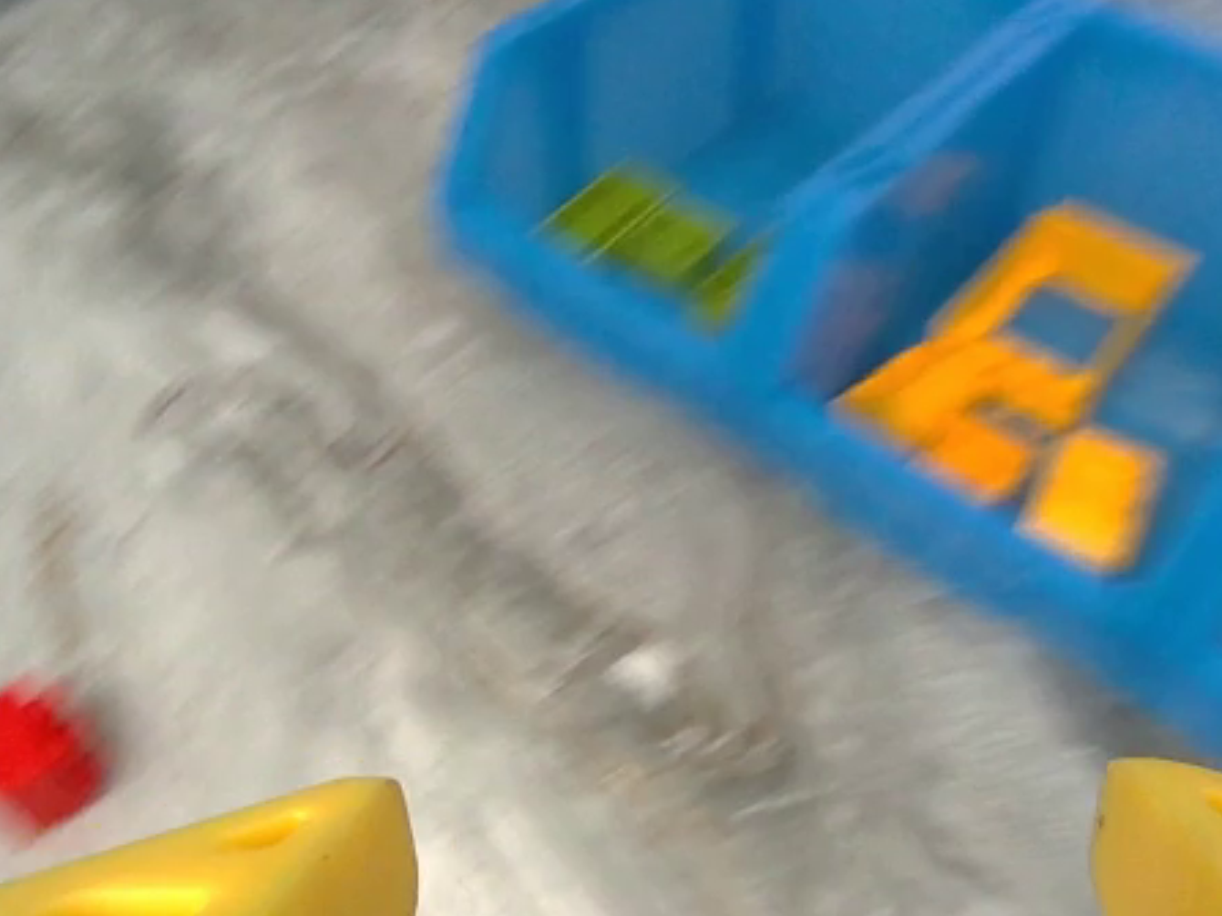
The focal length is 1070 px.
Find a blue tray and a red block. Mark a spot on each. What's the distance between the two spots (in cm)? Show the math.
Blue tray: at (854, 83), depth ≈ 52.5 cm
Red block: at (28, 747), depth ≈ 29.6 cm
Gap in the image plane ≈ 36.2 cm
Depth gap = 52.5 − 29.6 = 22.9 cm
Distance = √(gap in the image plane² + depth gap²) = √(36.2² + 22.9²) = 42.8 cm
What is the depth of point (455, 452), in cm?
40.8
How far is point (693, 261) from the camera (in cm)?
45.0
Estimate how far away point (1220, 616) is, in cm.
30.2
